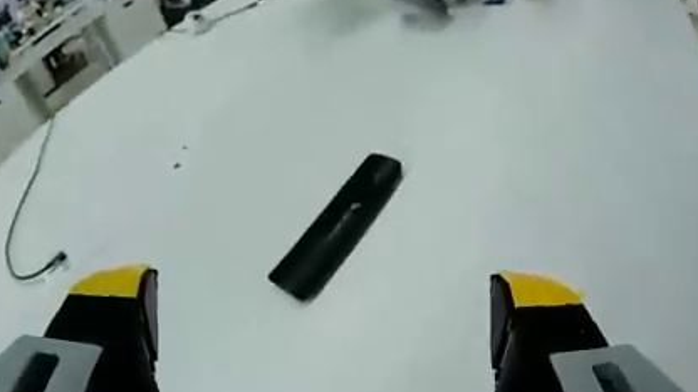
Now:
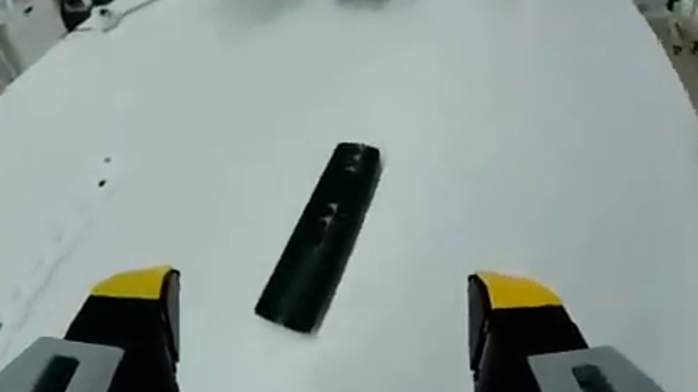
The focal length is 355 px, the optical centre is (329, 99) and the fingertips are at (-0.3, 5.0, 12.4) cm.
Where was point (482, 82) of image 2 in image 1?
[517, 108]
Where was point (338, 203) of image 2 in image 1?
[357, 203]
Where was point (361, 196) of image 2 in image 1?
[378, 199]
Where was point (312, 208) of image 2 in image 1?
[333, 206]
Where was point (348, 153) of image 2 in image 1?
[375, 163]
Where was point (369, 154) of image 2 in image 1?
[393, 166]
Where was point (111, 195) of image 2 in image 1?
[182, 177]
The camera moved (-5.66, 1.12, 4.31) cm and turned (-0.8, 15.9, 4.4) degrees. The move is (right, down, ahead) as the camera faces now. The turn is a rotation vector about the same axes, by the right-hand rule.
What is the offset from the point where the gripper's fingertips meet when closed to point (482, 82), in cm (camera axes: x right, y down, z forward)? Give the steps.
Same point in image 1: (517, 108)
Lens distortion: too large to triangulate
Estimated depth: about 32.9 cm
Right of the camera: about 15.1 cm
Down from the camera: about -1.7 cm
From the fingertips = (right, down, depth) - fingertips = (15.1, -1.7, 32.9) - (-0.3, 5.0, 12.4) = (15.4, -6.7, 20.5) cm
Between the fingers? no
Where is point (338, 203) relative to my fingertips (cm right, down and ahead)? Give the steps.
Same point in image 1: (357, 203)
Lens distortion: small
Corrected for the turn = (357, 203) rotated by (0.8, -15.9, -4.4) degrees = (266, 200)
Disparity in x = 266 - 338 = -72 px
Pixels from centre = 266 - 329 = -63 px
Depth = (focal length * move right - pixels from centre * move ahead) / disparity = (355 * (-5.66) - (-63) * 4.31) / (-72) = (-2009.3 - (-271.53)) / (-72) = -1737.77 / (-72) = 24.1 cm
Right of the camera: about 0.6 cm
Down from the camera: about 7.3 cm
From the fingertips = (right, down, depth) - fingertips = (0.6, 7.3, 24.1) - (-0.3, 5.0, 12.4) = (0.9, 2.3, 11.7) cm
Between the fingers? no
